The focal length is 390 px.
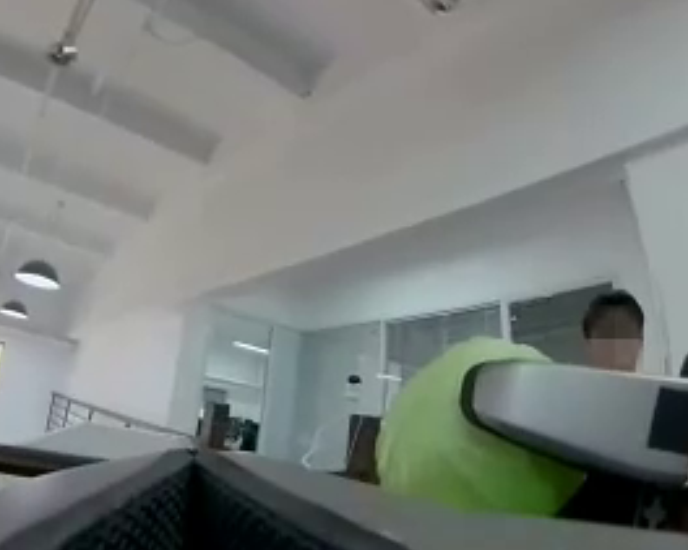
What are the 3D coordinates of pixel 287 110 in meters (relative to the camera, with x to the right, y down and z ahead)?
(-0.409, -1.376, 3.159)

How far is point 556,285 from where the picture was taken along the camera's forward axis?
3464 millimetres

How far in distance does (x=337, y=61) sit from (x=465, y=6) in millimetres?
1060

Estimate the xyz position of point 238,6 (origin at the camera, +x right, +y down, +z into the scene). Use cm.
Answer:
(-60.2, -186.4, 233.6)

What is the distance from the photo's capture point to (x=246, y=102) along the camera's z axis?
3332mm

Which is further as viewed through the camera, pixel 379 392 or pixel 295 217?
pixel 379 392

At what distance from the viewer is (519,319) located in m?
3.811

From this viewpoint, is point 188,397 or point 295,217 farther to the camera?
point 188,397

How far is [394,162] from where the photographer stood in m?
2.250

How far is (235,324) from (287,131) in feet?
8.933

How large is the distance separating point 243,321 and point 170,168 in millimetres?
2169

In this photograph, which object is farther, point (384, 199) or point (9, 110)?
point (9, 110)

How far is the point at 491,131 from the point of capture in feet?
6.201

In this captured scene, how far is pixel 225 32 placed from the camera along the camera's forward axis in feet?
7.975

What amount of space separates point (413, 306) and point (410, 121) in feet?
7.330

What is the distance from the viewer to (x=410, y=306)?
4.140 metres

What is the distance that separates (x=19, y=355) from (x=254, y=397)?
506.4cm

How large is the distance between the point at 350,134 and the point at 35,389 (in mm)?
7592

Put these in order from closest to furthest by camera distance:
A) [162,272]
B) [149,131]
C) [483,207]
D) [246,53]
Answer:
[483,207]
[246,53]
[149,131]
[162,272]

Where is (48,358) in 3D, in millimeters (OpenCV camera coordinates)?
(-5679, 1782, 6181)

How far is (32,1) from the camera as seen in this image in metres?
1.931

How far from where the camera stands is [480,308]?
3.965 meters

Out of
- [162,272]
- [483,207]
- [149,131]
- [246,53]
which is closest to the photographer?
[483,207]
